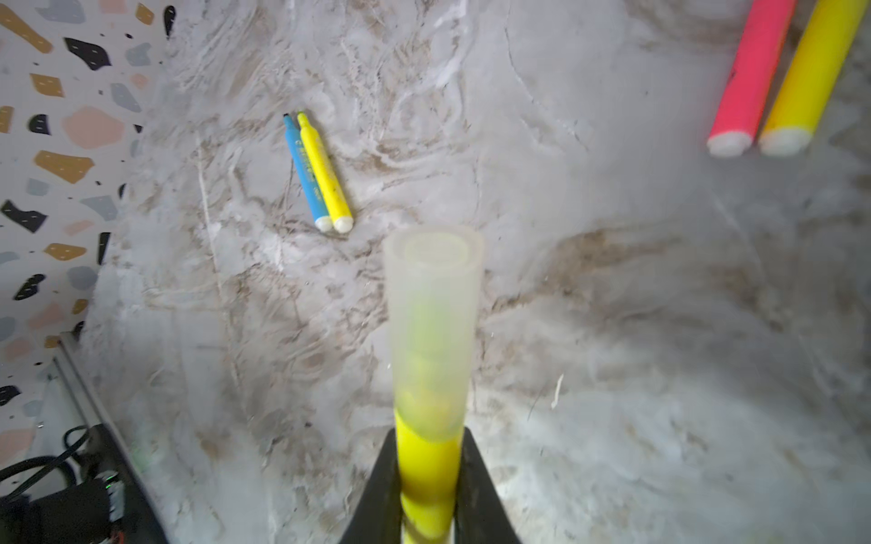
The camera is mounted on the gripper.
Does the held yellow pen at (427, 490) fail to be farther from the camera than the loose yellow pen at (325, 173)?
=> Yes
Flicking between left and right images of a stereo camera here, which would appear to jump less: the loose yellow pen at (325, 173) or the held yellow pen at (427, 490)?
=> The loose yellow pen
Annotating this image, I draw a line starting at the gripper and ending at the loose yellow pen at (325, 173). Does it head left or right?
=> Left
